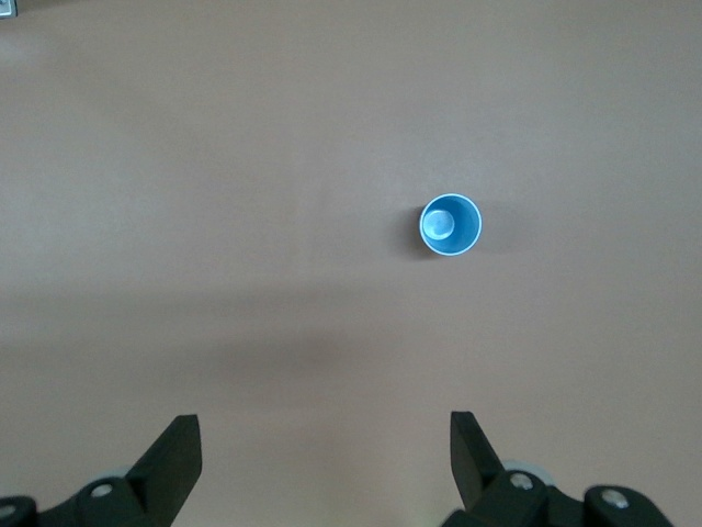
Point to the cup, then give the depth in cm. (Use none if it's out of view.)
<450, 225>, 63.3 cm
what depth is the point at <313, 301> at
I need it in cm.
67.3
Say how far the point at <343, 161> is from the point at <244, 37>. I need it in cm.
23.8
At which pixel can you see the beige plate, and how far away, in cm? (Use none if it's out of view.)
none
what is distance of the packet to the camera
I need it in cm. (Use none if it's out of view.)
none
